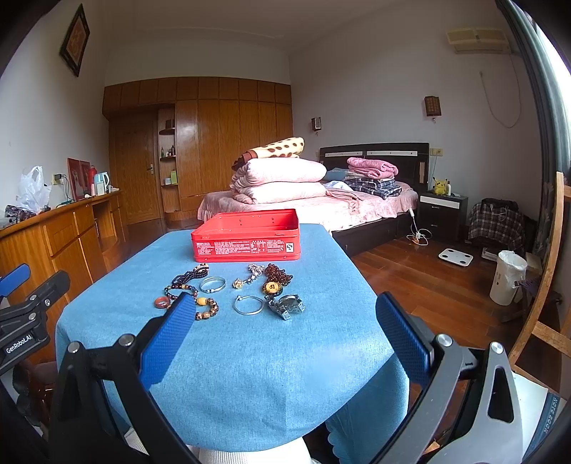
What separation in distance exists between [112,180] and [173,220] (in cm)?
150.8

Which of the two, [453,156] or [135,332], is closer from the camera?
[135,332]

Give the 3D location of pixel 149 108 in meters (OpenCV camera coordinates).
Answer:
(-2.362, -2.173, 2.781)

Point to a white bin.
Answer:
(507,277)

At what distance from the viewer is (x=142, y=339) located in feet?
0.207

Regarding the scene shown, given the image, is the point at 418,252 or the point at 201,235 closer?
the point at 201,235

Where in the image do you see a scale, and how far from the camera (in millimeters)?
(456, 258), 1423 millimeters

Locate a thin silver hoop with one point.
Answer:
(249, 305)

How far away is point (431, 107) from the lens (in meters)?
1.790

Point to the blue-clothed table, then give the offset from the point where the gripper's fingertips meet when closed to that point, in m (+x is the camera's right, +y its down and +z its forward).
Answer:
(278, 364), offset (-0.009, 0.109, 0.084)

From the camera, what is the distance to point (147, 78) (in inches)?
95.86

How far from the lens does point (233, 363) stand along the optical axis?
0.214 metres

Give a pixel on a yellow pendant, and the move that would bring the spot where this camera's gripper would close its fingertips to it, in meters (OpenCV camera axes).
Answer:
[272, 288], offset (-0.023, 0.053, 0.222)

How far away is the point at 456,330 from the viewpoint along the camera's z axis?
0.764m

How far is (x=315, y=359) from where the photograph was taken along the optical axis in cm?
21.8

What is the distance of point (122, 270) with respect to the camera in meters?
0.429

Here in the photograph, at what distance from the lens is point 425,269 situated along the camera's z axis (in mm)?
1387

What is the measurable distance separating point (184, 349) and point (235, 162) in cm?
162.0

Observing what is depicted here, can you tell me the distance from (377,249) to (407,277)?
1.707 feet

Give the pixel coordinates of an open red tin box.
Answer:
(247, 237)

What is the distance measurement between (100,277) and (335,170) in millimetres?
3053

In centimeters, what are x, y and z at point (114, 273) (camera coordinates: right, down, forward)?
(-42.7, 9.7, 41.3)

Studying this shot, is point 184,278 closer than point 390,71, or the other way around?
point 184,278
